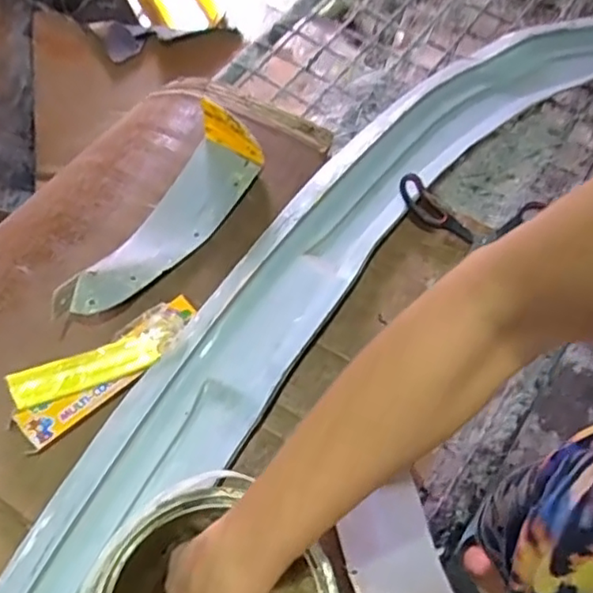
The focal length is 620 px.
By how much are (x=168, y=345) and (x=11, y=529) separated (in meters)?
0.238

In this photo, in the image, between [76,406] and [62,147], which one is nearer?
[76,406]

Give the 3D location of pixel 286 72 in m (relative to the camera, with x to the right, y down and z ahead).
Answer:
(-0.015, -0.338, 0.930)

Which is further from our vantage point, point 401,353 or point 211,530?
point 211,530

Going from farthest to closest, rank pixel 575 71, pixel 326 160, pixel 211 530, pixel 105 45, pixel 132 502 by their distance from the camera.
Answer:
pixel 105 45 → pixel 575 71 → pixel 326 160 → pixel 132 502 → pixel 211 530

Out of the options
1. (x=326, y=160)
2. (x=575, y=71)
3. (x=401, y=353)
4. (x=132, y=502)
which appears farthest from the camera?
(x=575, y=71)

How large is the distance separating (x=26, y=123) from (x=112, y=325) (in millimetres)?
1113

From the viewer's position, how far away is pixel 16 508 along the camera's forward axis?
621mm

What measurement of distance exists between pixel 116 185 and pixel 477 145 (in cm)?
49.9

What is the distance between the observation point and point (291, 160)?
82.5 centimetres

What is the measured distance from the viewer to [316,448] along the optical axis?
0.363 meters

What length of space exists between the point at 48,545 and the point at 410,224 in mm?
537

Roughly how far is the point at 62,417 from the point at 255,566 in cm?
36.2

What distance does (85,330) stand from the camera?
70.2cm

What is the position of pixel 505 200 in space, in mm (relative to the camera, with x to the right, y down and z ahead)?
(281, -129, 828)

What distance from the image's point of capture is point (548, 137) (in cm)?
88.5

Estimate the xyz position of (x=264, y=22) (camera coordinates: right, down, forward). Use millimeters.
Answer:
(-110, -945, 2126)

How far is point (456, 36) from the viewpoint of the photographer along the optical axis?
991mm

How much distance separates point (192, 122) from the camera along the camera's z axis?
33.61 inches

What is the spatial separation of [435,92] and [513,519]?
599 millimetres

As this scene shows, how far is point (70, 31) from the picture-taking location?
1636mm

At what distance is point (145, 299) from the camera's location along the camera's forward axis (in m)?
0.721
